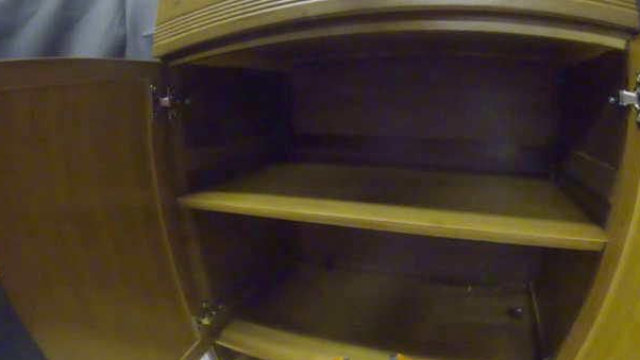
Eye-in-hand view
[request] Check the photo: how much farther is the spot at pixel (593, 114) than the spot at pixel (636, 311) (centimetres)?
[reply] 12.2cm.
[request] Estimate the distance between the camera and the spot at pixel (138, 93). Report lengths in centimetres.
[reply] 29.9cm.
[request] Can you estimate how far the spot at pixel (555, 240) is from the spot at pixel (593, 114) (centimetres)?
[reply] 16.6cm.
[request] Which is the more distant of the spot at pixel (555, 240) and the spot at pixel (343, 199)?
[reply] The spot at pixel (343, 199).
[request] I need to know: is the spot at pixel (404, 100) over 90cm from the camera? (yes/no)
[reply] No.
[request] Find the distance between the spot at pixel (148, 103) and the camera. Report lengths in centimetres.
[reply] 31.2cm.
